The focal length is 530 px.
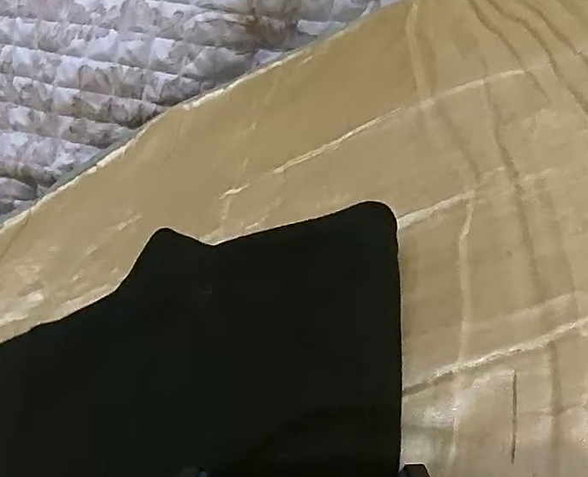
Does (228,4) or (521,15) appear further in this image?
(228,4)

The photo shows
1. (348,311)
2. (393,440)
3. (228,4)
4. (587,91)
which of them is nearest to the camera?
(393,440)

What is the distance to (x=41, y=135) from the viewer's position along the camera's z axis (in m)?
0.530

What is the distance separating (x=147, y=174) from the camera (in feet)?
1.282

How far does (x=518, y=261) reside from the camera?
0.474 ft

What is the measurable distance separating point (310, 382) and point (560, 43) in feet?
0.633

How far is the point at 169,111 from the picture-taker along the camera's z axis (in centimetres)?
45.1

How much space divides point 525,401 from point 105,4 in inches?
19.54

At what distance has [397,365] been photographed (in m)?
0.139

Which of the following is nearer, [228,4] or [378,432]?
[378,432]

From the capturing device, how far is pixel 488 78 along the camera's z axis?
22.3 centimetres

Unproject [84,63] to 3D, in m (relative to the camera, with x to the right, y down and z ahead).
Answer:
(-0.204, -0.182, 0.480)

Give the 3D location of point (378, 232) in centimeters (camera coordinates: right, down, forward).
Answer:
(2.8, -0.2, 17.4)

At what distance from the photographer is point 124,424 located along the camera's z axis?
17.3 cm

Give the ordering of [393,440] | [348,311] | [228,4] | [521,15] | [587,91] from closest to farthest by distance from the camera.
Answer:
1. [393,440]
2. [348,311]
3. [587,91]
4. [521,15]
5. [228,4]

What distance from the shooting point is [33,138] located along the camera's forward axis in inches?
20.95

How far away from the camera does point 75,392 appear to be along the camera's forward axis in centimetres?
19.8

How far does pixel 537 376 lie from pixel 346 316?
0.062 metres

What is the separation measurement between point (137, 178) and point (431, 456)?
0.336 m

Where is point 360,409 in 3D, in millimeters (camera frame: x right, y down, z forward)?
(18, 45, 135)

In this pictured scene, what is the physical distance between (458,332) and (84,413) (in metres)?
0.143

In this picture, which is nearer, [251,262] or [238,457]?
[238,457]

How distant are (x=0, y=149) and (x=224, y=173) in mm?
384
